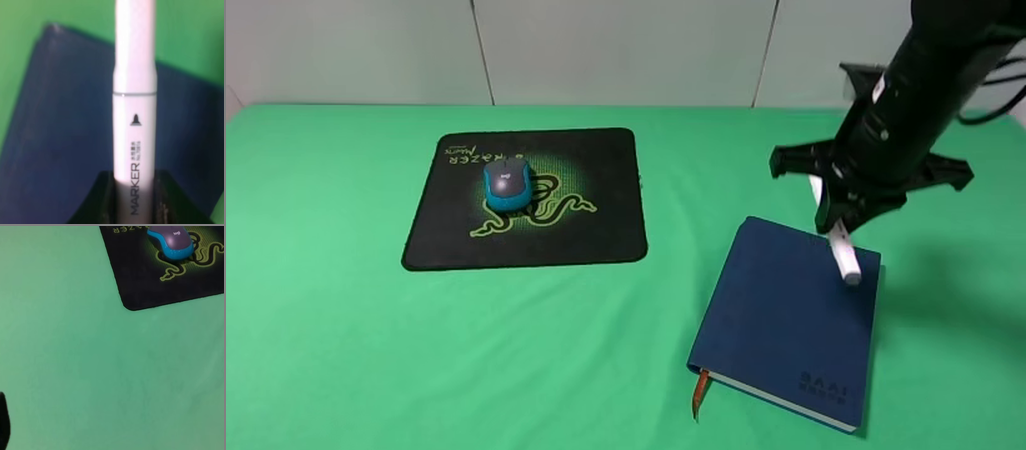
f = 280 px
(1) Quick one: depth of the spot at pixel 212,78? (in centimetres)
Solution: 20.0 centimeters
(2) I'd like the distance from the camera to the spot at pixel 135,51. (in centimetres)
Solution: 9.7 centimeters
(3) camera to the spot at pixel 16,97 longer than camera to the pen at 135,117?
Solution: yes
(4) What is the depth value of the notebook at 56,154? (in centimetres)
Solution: 20.6 centimeters
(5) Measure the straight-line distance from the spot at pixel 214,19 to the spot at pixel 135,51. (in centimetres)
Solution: 12.0 centimeters
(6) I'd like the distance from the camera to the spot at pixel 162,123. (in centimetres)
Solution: 19.1 centimeters
